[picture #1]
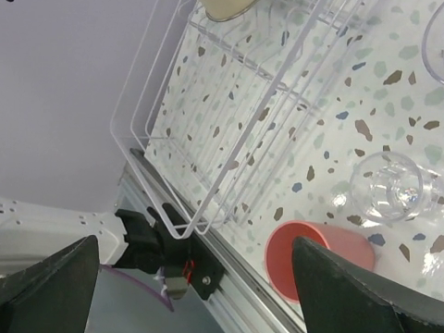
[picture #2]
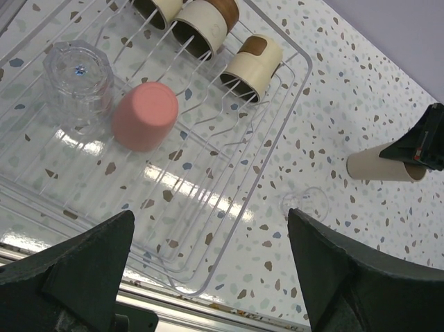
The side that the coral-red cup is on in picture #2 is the left.
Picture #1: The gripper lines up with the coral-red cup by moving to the right.
